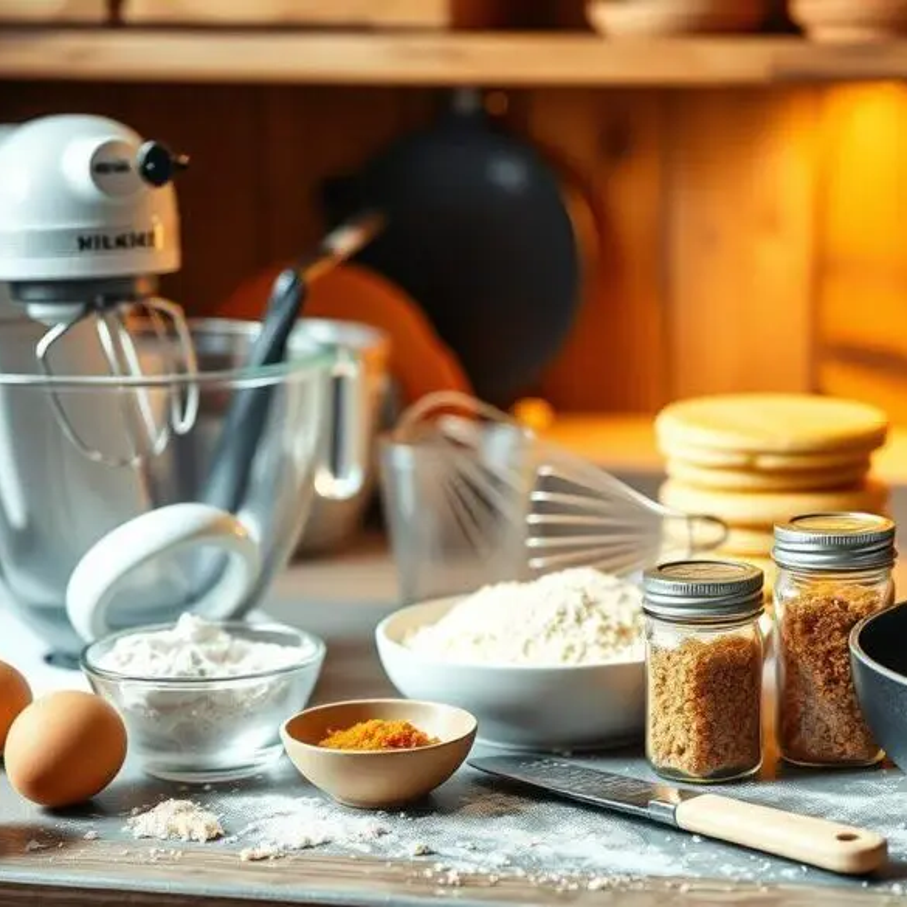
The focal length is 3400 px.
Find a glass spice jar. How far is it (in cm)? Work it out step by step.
Position in the image: (820, 631)
Edges: (817, 765), (836, 513)
Size in pixels = sqrt((836 - 817)**2 + (765 - 513)**2) = 253 px
Actual size ~ 11.3 cm
Distance from the camera = focal length * actual size / size in pixels = 3400 * 11.3 / 253 = 151.9 cm
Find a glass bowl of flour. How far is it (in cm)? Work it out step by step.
Position in the image: (205, 695)
Edges: (96, 692), (312, 689)
Size in pixels = sqrt((312 - 96)**2 + (692 - 689)**2) = 216 px
Actual size ~ 9.7 cm
Distance from the camera = focal length * actual size / size in pixels = 3400 * 9.7 / 216 = 152.7 cm
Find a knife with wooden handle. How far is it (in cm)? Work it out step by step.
Position in the image: (701, 814)
Edges: (473, 760), (886, 858)
Size in pixels = sqrt((886 - 473)**2 + (858 - 760)**2) = 424 px
Actual size ~ 17.8 cm
Distance from the camera = focal length * actual size / size in pixels = 3400 * 17.8 / 424 = 142.7 cm
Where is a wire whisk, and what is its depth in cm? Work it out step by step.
Position in the image: (518, 500)
Edges: (385, 461), (715, 546)
Size in pixels = sqrt((715 - 385)**2 + (546 - 461)**2) = 341 px
Actual size ~ 18.8 cm
Distance from the camera = focal length * actual size / size in pixels = 3400 * 18.8 / 341 = 187.4 cm
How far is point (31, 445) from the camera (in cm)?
166.4
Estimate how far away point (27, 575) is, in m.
1.678
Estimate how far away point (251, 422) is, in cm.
169.4
